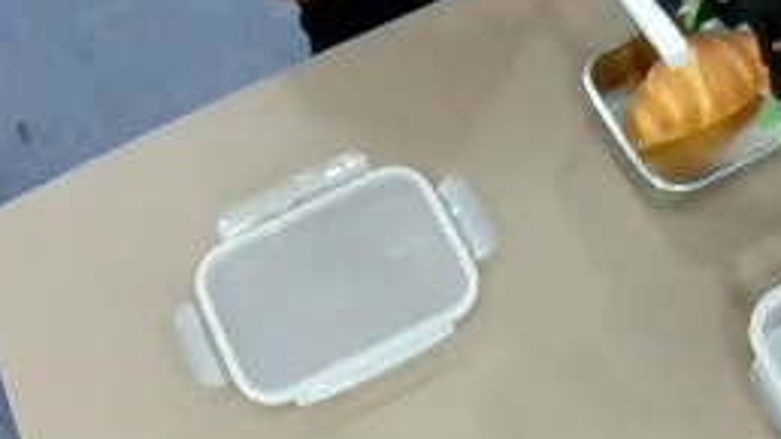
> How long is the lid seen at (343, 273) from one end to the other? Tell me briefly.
Probably 232mm.
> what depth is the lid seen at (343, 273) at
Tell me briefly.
Maybe 782mm.
